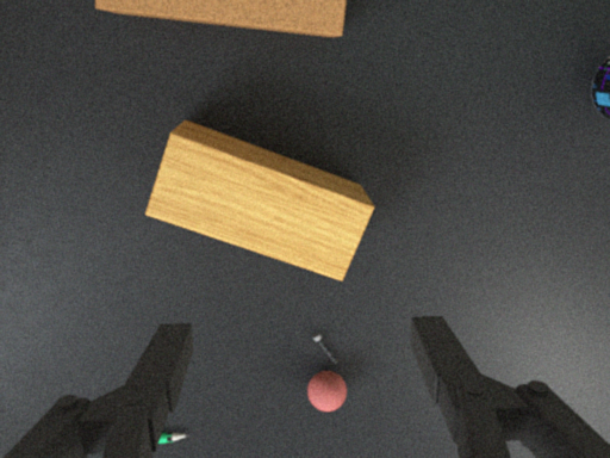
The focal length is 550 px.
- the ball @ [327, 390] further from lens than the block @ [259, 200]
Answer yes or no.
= Yes
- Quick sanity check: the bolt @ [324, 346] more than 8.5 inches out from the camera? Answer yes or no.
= Yes
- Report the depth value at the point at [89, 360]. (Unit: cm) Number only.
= 46.5
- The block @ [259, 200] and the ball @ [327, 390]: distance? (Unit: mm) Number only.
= 182
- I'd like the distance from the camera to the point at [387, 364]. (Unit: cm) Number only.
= 48.4
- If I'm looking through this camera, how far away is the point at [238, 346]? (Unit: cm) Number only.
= 47.0
